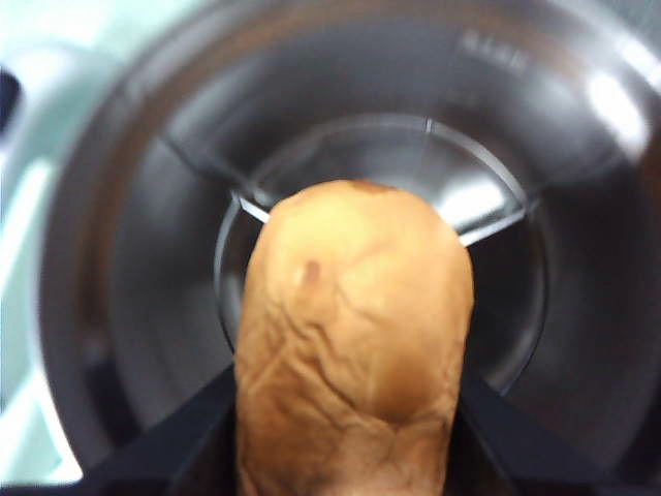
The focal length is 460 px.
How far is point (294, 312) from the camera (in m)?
0.080
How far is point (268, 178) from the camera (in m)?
0.190
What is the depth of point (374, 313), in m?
0.077
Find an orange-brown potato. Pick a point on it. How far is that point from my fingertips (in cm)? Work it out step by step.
Where the fingertips would meet: at (342, 358), depth ≈ 12.3 cm
Orange-brown potato: at (358, 295), depth ≈ 7.8 cm
Ahead = object depth - fingertip depth = 7.8 - 12.3 = -4.5 cm
Right of the fingertips ≈ 0.2 cm
Down from the fingertips ≈ -2.2 cm
Total distance = √(ahead² + right² + down²) = √((-4.5)² + 0.2² + (-2.2)²) = 5.0 cm
